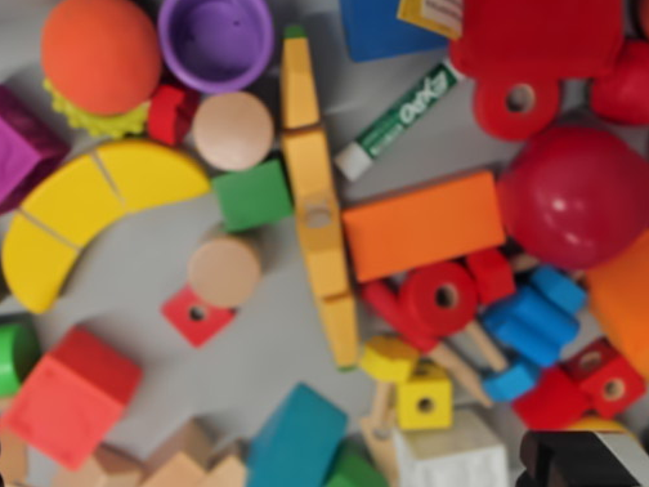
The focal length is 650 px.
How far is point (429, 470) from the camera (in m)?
0.393
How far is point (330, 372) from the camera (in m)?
0.439
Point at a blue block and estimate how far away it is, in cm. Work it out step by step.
Location: (295, 446)
Opposite edges: (254, 439), (327, 472)
Size in the image = √((327 − 254)² + (472 − 439)²) = 80 px
Real size ≈ 5.3 cm
Distance from the camera = focal length × real size / size in the image = 650 × 5.3 / 80 = 43.1 cm
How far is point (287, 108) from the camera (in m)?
0.351
